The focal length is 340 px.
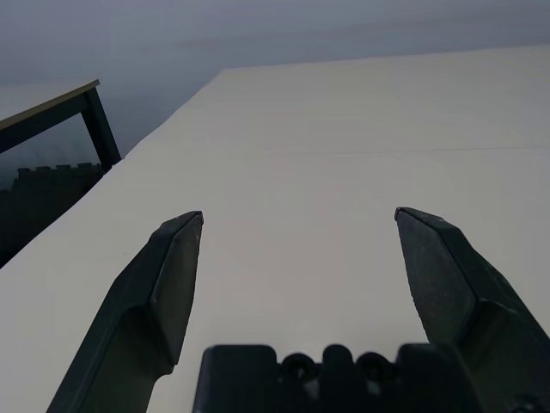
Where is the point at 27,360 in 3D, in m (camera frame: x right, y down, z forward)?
(-0.137, 0.084, 0.186)

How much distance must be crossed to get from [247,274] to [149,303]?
0.16 metres

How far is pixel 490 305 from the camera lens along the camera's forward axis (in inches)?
2.87

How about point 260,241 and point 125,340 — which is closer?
point 125,340

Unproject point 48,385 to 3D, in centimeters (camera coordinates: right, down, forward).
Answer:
(-11.6, 9.1, 17.2)

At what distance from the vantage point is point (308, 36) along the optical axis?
0.84 meters

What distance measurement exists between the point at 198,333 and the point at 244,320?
27 mm

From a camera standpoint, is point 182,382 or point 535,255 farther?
point 535,255

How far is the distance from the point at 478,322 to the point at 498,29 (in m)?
0.90

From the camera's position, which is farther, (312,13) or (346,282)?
(312,13)

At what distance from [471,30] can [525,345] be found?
0.89 meters

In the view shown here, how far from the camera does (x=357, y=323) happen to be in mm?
194

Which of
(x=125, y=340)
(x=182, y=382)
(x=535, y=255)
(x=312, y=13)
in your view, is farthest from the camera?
(x=312, y=13)

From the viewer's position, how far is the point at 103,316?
73 mm

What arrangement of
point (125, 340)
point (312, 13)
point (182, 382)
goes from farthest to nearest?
point (312, 13) > point (182, 382) > point (125, 340)

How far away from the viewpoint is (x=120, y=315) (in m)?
0.07

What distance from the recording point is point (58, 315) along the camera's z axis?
0.695 feet

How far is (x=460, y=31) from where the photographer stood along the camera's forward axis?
0.75 meters

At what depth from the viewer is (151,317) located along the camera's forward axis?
7.8 centimetres

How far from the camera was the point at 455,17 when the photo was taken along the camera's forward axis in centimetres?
74.2

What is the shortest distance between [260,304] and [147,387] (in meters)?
0.13

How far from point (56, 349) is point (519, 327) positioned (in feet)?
0.72

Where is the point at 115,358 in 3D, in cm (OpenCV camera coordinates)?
(-3.3, 3.1, 6.9)
